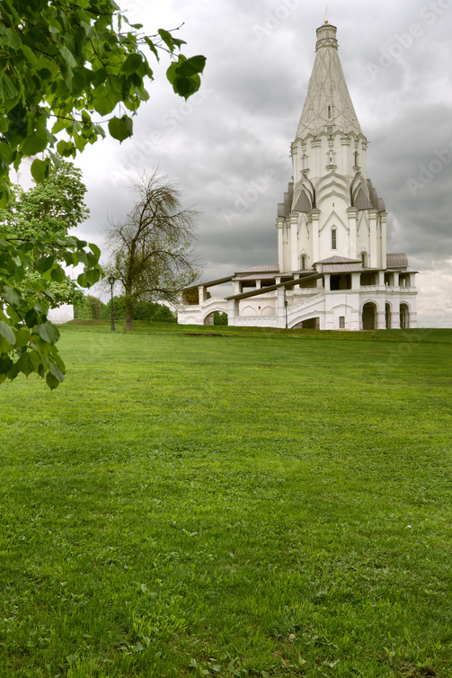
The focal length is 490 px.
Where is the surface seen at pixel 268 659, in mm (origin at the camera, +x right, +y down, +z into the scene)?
(276, 2112, 3348)

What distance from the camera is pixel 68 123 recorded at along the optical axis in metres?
3.22

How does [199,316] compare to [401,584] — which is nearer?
[401,584]

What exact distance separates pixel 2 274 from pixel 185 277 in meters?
31.1

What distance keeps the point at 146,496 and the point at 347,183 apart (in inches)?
2296

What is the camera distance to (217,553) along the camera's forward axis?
466cm

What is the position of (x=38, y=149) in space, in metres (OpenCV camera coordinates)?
(-0.90, -0.90, 2.28)

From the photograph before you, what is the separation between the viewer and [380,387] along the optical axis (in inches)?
594

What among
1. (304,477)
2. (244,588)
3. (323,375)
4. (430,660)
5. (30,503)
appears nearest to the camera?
(430,660)

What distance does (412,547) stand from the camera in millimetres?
5019

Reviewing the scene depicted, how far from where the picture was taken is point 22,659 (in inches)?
127

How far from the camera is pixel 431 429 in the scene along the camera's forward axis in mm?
10089

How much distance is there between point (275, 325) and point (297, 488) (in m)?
39.6

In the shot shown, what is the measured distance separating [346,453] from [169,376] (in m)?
7.91

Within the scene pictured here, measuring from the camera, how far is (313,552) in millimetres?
4774

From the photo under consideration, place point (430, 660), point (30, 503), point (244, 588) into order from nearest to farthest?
1. point (430, 660)
2. point (244, 588)
3. point (30, 503)

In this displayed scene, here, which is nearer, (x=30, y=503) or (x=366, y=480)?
(x=30, y=503)

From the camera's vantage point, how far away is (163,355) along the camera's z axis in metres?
20.2

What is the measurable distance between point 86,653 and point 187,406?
25.6ft

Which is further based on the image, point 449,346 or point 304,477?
point 449,346

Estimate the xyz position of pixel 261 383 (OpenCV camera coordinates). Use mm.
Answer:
(1070, 1320, 14874)

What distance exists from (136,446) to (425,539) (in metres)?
4.43

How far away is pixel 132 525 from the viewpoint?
5131mm
